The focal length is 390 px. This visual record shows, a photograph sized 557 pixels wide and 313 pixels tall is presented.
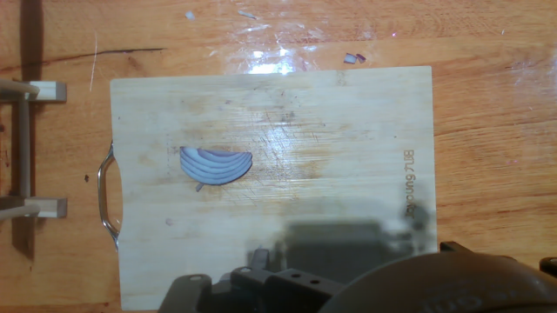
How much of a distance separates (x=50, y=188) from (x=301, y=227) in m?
0.274

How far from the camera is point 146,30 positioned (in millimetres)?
423

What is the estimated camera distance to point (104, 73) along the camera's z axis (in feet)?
1.394

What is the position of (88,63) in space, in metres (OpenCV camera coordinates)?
(-0.210, -0.102, 0.425)

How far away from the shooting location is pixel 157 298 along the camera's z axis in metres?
0.420

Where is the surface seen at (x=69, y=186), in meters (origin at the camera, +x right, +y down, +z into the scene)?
(-0.232, 0.031, 0.427)

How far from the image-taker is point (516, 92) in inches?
16.43

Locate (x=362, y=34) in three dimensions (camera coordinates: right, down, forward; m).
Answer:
(0.084, -0.132, 0.422)

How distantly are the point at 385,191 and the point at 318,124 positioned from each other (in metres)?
0.098

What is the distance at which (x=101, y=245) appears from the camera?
0.428 m

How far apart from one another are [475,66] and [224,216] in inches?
12.11

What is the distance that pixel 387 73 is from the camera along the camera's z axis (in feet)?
1.337

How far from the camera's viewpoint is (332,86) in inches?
16.06

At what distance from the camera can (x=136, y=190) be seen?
41.2cm

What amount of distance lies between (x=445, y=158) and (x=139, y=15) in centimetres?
36.0

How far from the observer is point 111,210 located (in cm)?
42.7

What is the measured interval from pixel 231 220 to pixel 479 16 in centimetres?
33.8

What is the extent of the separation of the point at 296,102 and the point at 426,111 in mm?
134
